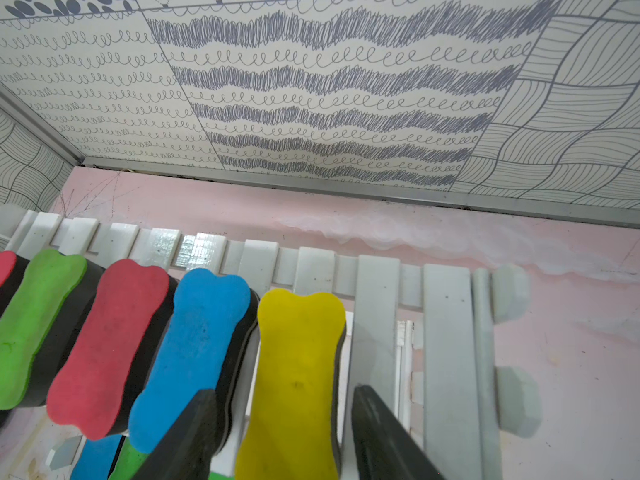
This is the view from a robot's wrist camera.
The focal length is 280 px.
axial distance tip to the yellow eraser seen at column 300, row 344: 19mm
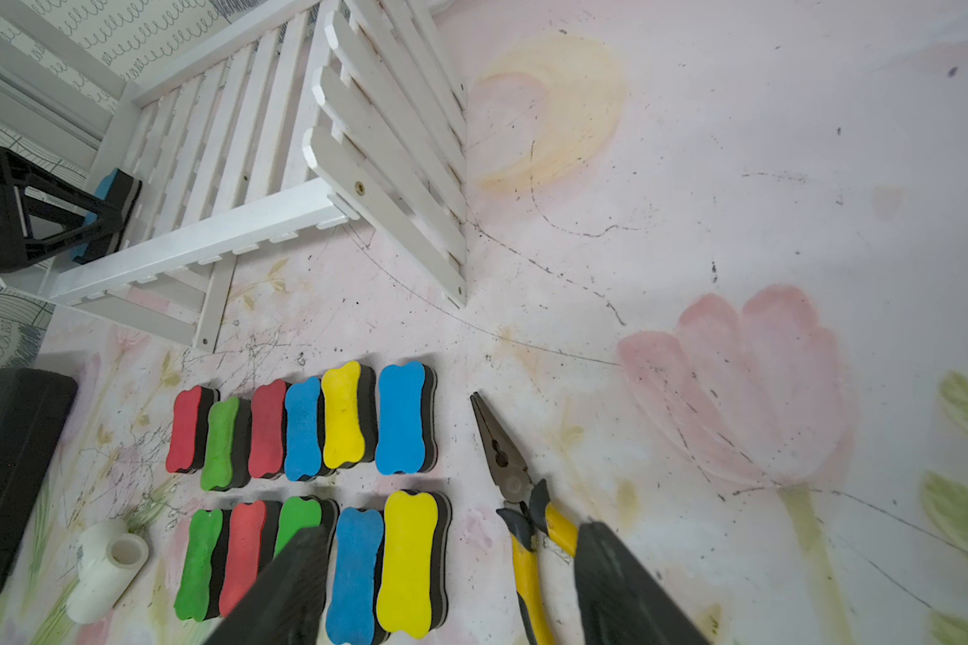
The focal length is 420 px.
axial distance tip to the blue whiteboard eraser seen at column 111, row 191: 252mm
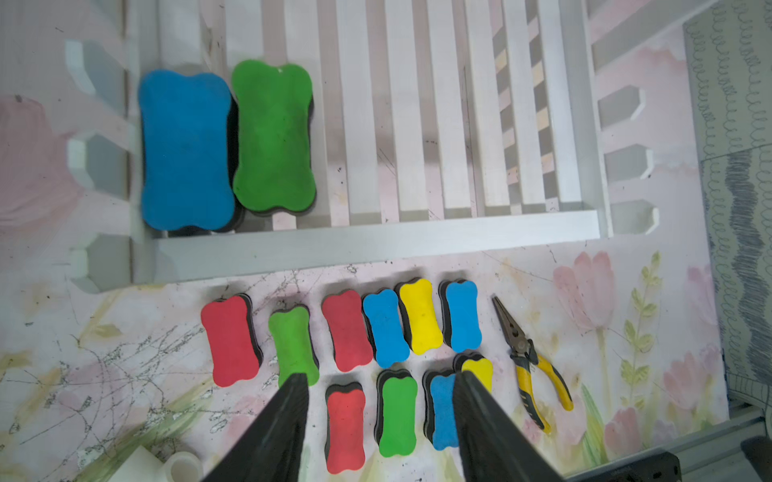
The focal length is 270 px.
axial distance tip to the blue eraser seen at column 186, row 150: 66mm
